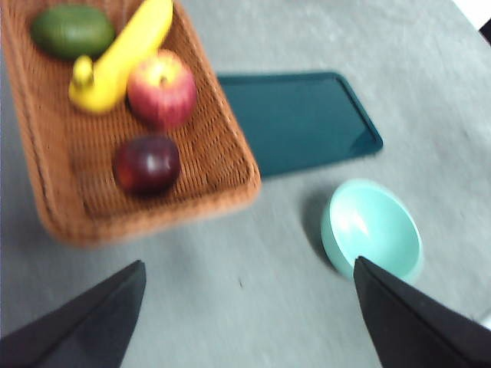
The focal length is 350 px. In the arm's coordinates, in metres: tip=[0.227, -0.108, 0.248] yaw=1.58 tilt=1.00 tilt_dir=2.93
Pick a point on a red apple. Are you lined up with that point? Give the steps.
Red apple: pixel (162, 90)
Spot straight below the gripper: (166, 361)
Gap right in the image ≈ -0.047 m
Gap up in the image ≈ 0.230 m
Image right, in the arm's axes = (cos(yaw), sin(yaw)) = (cos(1.58), sin(1.58)) = (-0.009, 1.000)
Image up, in the arm's axes = (-sin(yaw), cos(yaw)) = (-1.000, -0.009)
Move = gap right × image right + gap up × image up = -0.047 × (-0.009, 1.000) + 0.230 × (-1.000, -0.009) = (-0.230, -0.049) m
Goal = tip + move = (0.227, -0.108) + (-0.230, -0.049) = (-0.003, -0.157) m
Length of the move = √((-0.230)² + (-0.049)²) = 0.235 m
Lined up (within 0.02 m)? 0.235 ≥ 0.02, so no
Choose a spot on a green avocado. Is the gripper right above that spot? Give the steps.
Green avocado: pixel (73, 31)
Spot straight below the gripper: (166, 361)
Gap right in the image ≈ -0.147 m
Gap up in the image ≈ 0.296 m
Image right, in the arm's axes = (cos(yaw), sin(yaw)) = (cos(1.58), sin(1.58)) = (-0.009, 1.000)
Image up, in the arm's axes = (-sin(yaw), cos(yaw)) = (-1.000, -0.009)
Move = gap right × image right + gap up × image up = -0.147 × (-0.009, 1.000) + 0.296 × (-1.000, -0.009) = (-0.295, -0.150) m
Goal = tip + move = (0.227, -0.108) + (-0.295, -0.150) = (-0.068, -0.258) m
Length of the move = √((-0.295)² + (-0.150)²) = 0.331 m
Lined up (within 0.02 m)? 0.331 ≥ 0.02, so no
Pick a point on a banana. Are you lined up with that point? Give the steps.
Banana: pixel (123, 57)
Spot straight below the gripper: (166, 361)
Gap right in the image ≈ -0.091 m
Gap up in the image ≈ 0.274 m
Image right, in the arm's axes = (cos(yaw), sin(yaw)) = (cos(1.58), sin(1.58)) = (-0.009, 1.000)
Image up, in the arm's axes = (-sin(yaw), cos(yaw)) = (-1.000, -0.009)
Move = gap right × image right + gap up × image up = -0.091 × (-0.009, 1.000) + 0.274 × (-1.000, -0.009) = (-0.273, -0.093) m
Goal = tip + move = (0.227, -0.108) + (-0.273, -0.093) = (-0.046, -0.201) m
Length of the move = √((-0.273)² + (-0.093)²) = 0.288 m
Lined up (within 0.02 m)? 0.288 ≥ 0.02, so no
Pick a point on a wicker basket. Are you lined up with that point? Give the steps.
Wicker basket: pixel (54, 176)
Spot straight below the gripper: (166, 361)
Gap right in the image ≈ -0.117 m
Gap up in the image ≈ 0.123 m
Image right, in the arm's axes = (cos(yaw), sin(yaw)) = (cos(1.58), sin(1.58)) = (-0.009, 1.000)
Image up, in the arm's axes = (-sin(yaw), cos(yaw)) = (-1.000, -0.009)
Move = gap right × image right + gap up × image up = -0.117 × (-0.009, 1.000) + 0.123 × (-1.000, -0.009) = (-0.122, -0.118) m
Goal = tip + move = (0.227, -0.108) + (-0.122, -0.118) = (0.105, -0.226) m
Length of the move = √((-0.122)² + (-0.118)²) = 0.170 m
Lined up (within 0.02 m)? 0.170 ≥ 0.02, so no
